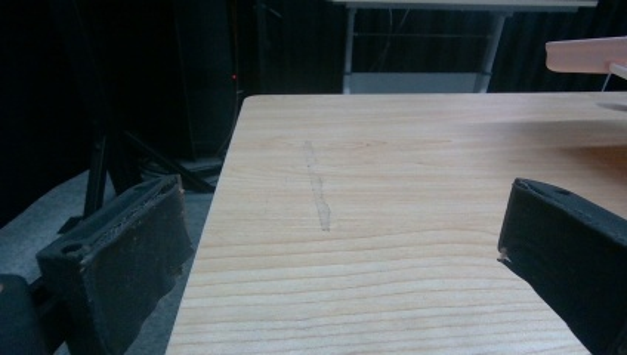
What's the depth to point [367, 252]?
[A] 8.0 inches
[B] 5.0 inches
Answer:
[A]
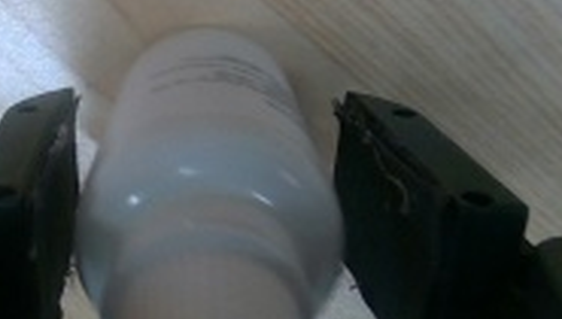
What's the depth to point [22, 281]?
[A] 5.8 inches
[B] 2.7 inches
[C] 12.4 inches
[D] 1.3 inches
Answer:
[B]
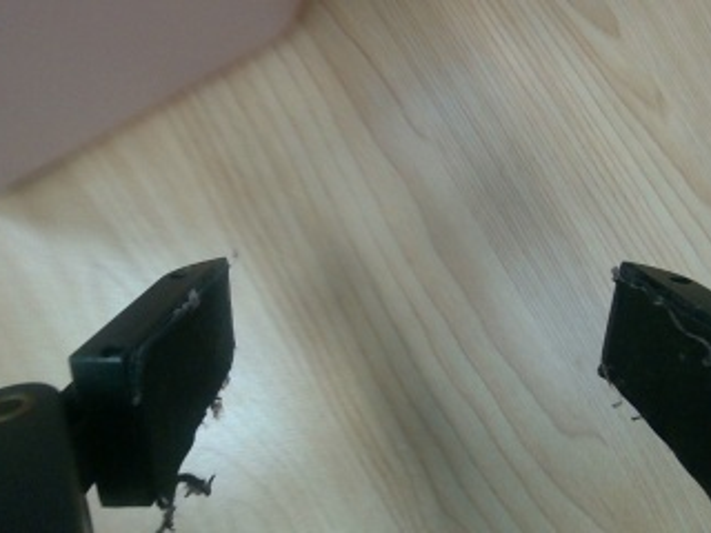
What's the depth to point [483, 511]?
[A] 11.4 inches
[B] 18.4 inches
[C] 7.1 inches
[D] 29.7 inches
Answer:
[C]
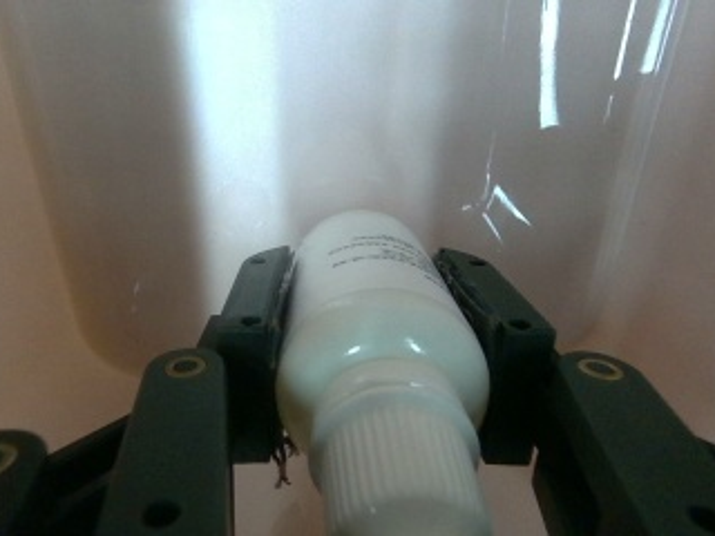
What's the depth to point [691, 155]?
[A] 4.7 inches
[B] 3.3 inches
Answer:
[A]
